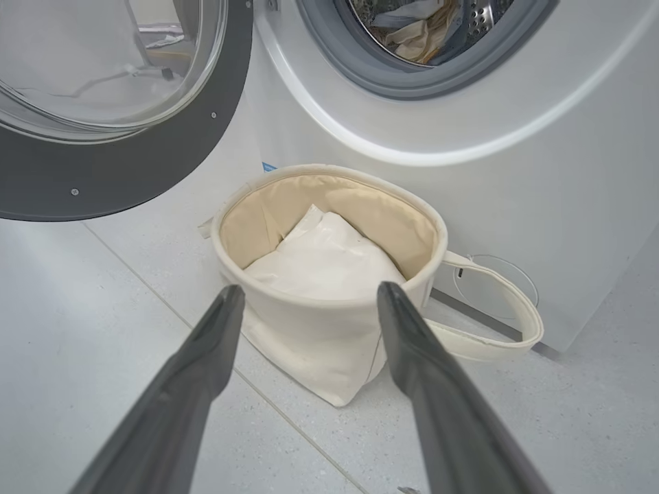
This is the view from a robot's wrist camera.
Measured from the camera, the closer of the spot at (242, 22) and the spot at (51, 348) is the spot at (242, 22).
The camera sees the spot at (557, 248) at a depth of 15 inches.
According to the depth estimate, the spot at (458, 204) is 17 inches from the camera.
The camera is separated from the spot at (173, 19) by 16 inches.
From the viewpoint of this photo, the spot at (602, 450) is 16 inches away.
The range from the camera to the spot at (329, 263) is 21 inches.
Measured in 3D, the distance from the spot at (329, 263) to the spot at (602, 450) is 16 inches.
